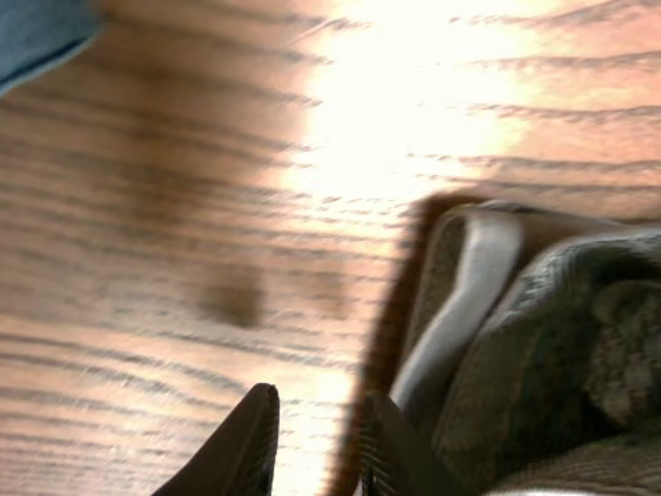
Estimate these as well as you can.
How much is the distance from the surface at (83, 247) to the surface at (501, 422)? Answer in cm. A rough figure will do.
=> Best guess: 11 centimetres.
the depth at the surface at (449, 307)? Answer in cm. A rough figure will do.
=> About 10 centimetres from the camera.
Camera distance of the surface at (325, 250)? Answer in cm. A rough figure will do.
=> Estimated at 11 centimetres.
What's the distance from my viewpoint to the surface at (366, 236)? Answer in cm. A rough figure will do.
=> I'd estimate 11 centimetres.
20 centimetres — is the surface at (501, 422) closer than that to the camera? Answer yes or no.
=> Yes
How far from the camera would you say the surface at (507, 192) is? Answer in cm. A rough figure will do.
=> I'd say 11 centimetres.
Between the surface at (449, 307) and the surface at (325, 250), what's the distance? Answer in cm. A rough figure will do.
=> Around 3 centimetres.
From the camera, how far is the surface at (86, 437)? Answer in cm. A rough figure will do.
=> I'd say 11 centimetres.
